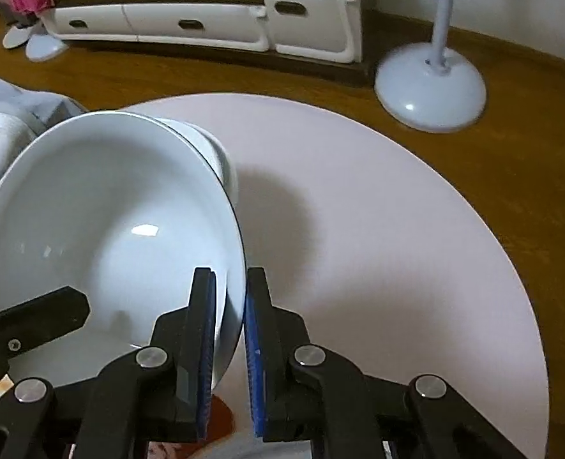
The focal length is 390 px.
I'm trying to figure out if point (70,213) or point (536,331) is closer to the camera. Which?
Point (70,213)
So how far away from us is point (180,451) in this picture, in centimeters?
22.1 cm
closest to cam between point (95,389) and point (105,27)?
Point (95,389)
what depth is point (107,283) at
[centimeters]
16.0 cm
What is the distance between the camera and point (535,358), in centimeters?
20.4 cm
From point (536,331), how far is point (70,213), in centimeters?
27.5 cm
